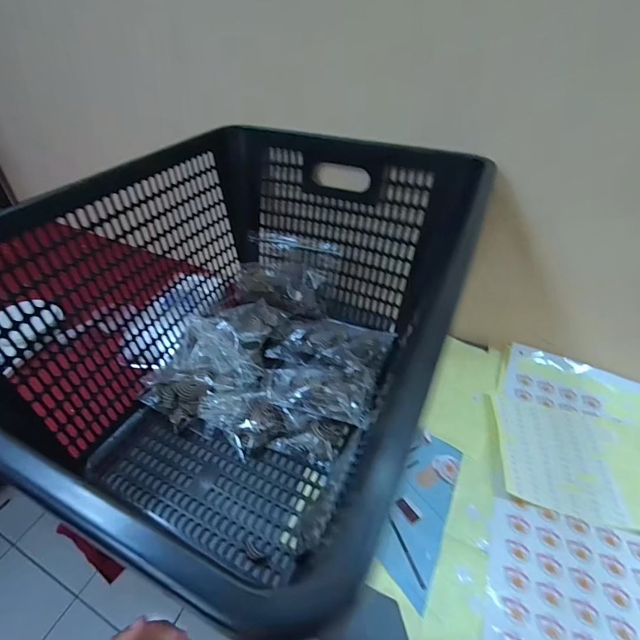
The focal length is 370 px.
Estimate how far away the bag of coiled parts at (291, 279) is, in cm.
69.0
